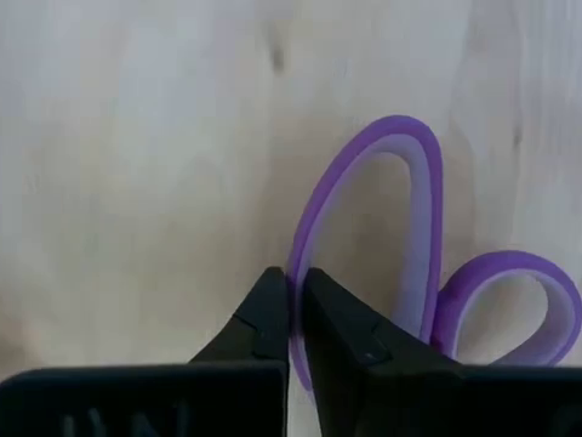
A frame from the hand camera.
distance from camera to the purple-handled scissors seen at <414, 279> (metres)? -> About 0.112 m.
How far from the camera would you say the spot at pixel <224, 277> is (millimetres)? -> About 112 mm.
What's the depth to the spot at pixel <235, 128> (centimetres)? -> About 10.8 cm.
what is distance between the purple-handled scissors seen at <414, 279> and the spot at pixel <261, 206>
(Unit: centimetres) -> About 4.7 cm.
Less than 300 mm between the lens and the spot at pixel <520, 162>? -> Yes.
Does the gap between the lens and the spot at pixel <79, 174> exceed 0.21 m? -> No.
